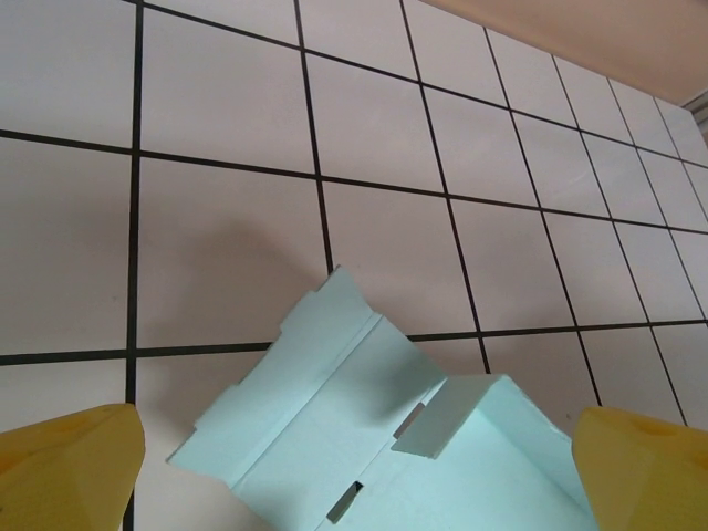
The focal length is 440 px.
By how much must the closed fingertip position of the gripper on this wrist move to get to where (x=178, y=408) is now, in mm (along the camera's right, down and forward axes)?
(-75, 26, 92)

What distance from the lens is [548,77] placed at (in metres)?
0.446

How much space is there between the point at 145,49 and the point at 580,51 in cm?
48.0

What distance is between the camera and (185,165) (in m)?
0.227

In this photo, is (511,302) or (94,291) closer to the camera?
(94,291)

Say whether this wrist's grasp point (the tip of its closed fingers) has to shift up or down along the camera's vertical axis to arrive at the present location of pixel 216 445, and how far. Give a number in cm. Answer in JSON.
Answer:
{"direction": "down", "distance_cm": 3.4}

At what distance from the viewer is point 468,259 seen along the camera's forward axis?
0.299 metres

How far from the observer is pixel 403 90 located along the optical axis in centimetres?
33.1

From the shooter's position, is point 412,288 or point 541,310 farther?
point 541,310

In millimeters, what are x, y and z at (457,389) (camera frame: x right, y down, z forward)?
(45, 52, 187)

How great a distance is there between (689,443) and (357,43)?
1.061 feet

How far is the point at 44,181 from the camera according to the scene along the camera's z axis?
19.3 centimetres

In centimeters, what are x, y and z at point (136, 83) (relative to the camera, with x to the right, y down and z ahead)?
(-11.4, -9.8, 23.0)

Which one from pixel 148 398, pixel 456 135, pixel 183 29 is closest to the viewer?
pixel 148 398

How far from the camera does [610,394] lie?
0.319 metres

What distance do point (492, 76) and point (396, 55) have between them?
10.8 centimetres

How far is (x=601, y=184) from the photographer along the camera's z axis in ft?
1.377

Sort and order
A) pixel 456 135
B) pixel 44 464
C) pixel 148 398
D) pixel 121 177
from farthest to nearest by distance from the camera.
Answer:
pixel 456 135, pixel 121 177, pixel 148 398, pixel 44 464

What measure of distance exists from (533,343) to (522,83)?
0.261 meters

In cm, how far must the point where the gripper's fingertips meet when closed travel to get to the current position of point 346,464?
12.3

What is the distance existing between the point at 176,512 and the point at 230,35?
0.857ft

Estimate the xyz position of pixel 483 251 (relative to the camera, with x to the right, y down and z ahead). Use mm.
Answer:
(93, -12, 309)

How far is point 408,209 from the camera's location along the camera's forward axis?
0.950 feet

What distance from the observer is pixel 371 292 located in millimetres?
252

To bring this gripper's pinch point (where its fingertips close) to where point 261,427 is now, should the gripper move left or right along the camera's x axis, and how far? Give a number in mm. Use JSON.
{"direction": "left", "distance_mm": 39}

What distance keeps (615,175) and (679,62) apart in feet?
0.827

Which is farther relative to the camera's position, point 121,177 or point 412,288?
point 412,288
